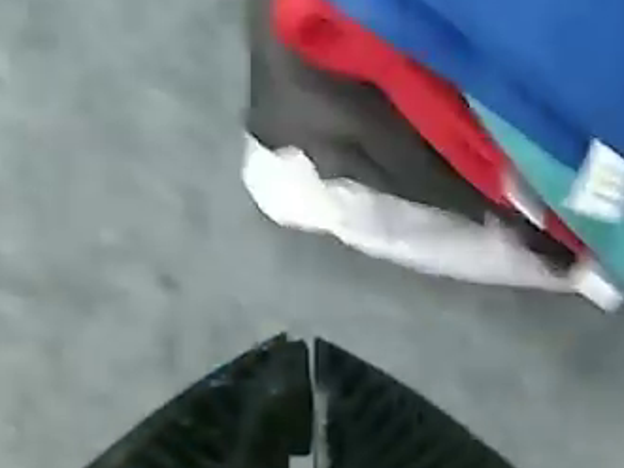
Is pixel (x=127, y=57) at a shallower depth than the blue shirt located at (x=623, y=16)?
no
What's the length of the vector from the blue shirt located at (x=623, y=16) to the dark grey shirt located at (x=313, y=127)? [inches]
3.3 in
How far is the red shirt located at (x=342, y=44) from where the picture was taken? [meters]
0.221 m
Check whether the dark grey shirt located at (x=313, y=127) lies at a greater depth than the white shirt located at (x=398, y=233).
no
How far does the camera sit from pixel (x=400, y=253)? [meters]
0.275 m
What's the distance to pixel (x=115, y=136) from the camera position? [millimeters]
277 mm
